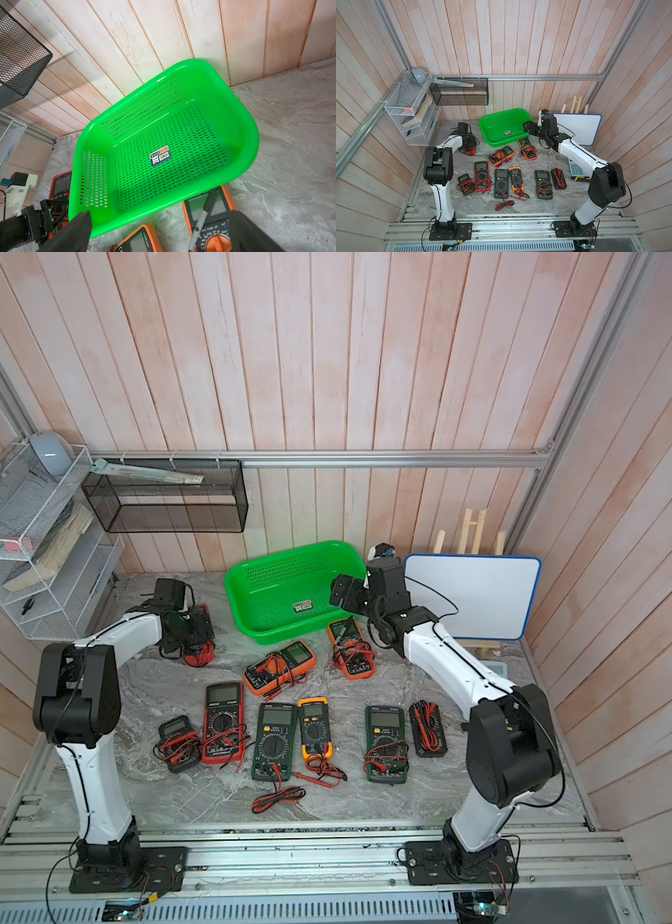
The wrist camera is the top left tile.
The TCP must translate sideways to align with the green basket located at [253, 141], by 12.8 cm to the right.
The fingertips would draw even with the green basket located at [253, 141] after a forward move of 12.3 cm.
